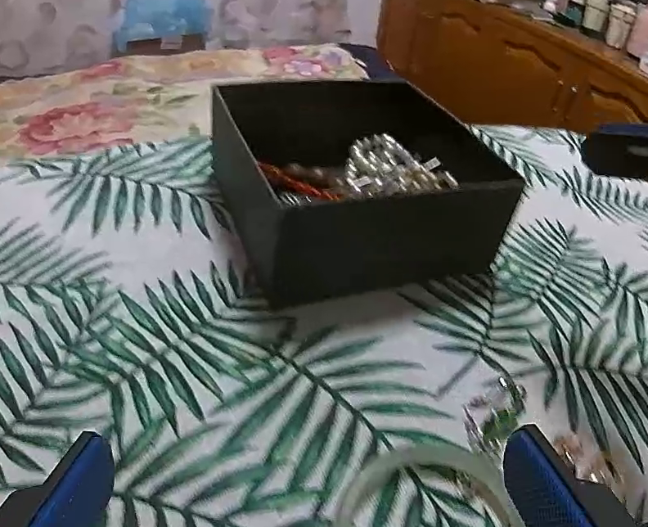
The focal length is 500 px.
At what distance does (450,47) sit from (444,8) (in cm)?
16.9

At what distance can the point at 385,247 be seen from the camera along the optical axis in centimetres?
22.1

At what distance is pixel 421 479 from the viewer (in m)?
0.169

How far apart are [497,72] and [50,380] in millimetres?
1721

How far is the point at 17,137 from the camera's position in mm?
916

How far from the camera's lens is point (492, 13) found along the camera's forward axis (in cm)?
152.5

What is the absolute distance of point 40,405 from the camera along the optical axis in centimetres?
16.7

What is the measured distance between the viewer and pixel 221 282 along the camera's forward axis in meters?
0.232

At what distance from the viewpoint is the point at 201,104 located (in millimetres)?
1085

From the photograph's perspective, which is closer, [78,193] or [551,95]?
[78,193]

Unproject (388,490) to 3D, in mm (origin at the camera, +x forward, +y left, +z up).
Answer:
(164, -23, -80)

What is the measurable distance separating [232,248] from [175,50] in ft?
5.732

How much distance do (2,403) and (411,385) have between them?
16.8 cm

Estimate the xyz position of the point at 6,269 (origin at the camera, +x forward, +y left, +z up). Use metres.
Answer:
(0.219, 0.160, -0.001)

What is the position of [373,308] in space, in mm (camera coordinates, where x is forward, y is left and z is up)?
(232, -23, -21)

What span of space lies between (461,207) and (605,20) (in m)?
1.743

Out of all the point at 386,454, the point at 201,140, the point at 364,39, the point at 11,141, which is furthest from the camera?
the point at 364,39

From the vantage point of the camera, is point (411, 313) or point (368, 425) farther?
point (411, 313)

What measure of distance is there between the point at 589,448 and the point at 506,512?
0.178 ft

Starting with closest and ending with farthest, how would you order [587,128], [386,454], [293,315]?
[386,454], [293,315], [587,128]

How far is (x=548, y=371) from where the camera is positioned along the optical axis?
0.705 feet

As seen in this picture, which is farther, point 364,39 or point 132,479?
point 364,39

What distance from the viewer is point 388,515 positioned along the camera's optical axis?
0.156m
